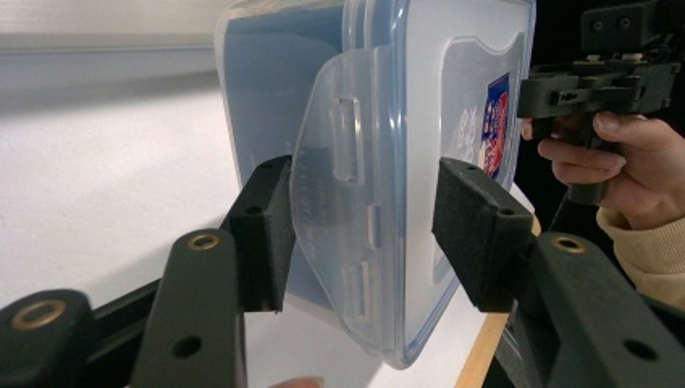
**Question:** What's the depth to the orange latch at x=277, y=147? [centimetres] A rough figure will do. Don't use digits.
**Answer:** Not in the image.

**Question:** Give the pixel coordinates of the translucent side latch.
**Answer:** x=340, y=201

**Question:** Which is further into the scene, the point at x=577, y=73 or the point at x=441, y=117?
**Answer:** The point at x=577, y=73.

